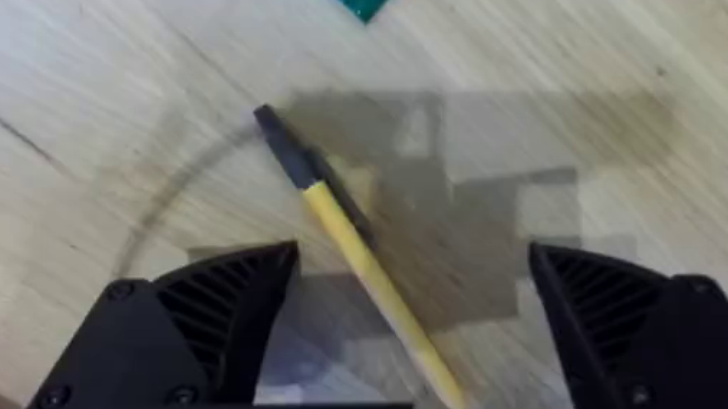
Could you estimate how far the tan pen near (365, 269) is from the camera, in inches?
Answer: Approximately 8.0 inches.
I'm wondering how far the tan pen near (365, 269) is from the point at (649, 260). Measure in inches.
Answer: Approximately 4.8 inches.
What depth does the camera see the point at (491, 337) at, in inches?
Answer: Approximately 8.6 inches.
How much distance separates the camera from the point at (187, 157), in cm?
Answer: Approximately 20.4 centimeters.
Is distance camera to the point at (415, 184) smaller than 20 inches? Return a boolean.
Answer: True
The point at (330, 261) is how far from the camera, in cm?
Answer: Approximately 21.1 centimeters.
